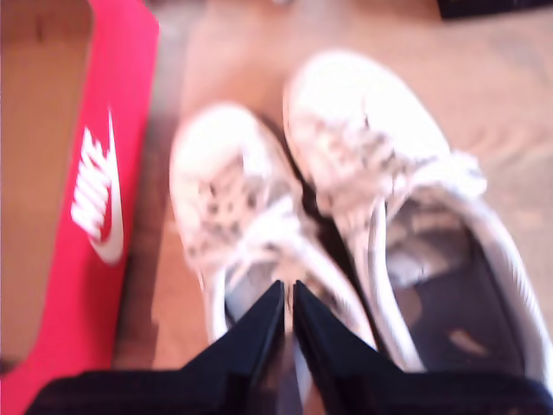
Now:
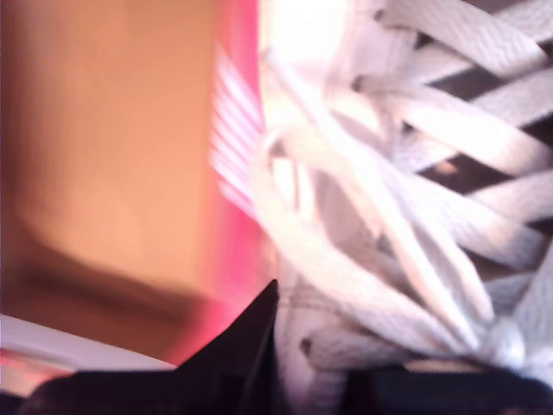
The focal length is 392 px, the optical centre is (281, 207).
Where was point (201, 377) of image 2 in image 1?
on the gripper
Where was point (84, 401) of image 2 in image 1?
on the gripper
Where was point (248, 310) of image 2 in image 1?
on the gripper
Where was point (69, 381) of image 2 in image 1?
on the gripper
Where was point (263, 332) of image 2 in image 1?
on the gripper
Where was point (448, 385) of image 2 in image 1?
on the gripper
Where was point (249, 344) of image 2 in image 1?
on the gripper
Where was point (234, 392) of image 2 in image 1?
on the gripper
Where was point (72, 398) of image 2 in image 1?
on the gripper
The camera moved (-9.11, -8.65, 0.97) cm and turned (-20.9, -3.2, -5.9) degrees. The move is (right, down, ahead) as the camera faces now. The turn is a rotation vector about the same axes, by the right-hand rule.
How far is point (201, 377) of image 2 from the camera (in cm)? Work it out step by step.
Same point in image 1: it moves with the camera, so can't triangulate
Estimated depth ≈ 5.7 cm
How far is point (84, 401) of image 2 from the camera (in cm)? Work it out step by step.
Same point in image 1: it moves with the camera, so can't triangulate
Estimated depth ≈ 5.2 cm
